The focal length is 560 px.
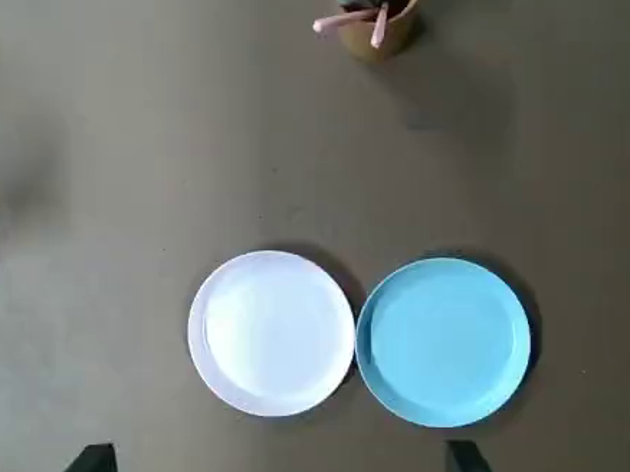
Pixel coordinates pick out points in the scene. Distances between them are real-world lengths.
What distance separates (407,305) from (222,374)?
0.729ft

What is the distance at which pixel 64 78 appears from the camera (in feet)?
2.067

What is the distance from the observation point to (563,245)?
0.584 meters

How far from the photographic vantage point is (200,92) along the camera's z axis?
0.614 meters

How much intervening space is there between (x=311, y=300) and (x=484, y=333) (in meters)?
0.189

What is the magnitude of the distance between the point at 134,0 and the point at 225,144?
18.6 centimetres

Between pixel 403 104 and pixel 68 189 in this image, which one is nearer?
pixel 403 104

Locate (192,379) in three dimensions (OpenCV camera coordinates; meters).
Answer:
(-0.141, 0.165, 0.636)

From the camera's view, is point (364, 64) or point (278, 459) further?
point (278, 459)

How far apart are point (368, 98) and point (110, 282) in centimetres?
35.7

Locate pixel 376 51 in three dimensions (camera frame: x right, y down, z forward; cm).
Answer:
(6.1, -18.5, 56.3)

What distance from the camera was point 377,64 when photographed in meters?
0.592

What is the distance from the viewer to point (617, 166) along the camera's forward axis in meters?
0.573

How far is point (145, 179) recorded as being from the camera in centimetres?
62.7

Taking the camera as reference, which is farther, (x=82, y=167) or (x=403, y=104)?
(x=82, y=167)

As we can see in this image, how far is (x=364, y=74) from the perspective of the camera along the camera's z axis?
59.4cm

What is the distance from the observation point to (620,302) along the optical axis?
58.1 centimetres

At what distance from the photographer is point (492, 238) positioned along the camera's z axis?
591 mm

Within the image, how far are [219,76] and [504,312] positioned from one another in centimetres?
39.8

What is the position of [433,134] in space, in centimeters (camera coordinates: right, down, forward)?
(12.5, -10.7, 59.0)

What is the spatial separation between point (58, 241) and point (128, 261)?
88mm
